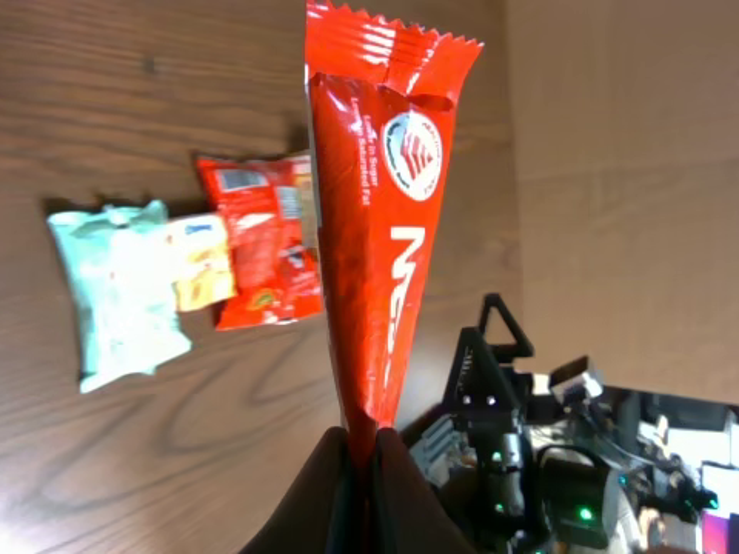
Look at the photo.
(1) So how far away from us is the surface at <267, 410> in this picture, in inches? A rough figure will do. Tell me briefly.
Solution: The depth of the surface at <267, 410> is 20 inches.
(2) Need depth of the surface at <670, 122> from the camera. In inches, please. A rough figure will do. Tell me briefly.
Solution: From where the picture was taken, the surface at <670, 122> is about 33 inches away.
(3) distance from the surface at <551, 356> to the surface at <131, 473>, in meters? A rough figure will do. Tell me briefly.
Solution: The estimated distance from the surface at <131, 473> to the surface at <551, 356> is 0.87 meters.
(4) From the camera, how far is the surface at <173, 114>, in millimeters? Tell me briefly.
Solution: From the viewpoint of this photo, the surface at <173, 114> is 413 millimeters away.
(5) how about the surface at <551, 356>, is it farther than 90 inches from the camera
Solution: No
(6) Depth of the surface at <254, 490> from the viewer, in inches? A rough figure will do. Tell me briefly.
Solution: The surface at <254, 490> has a depth from the camera of 20 inches.
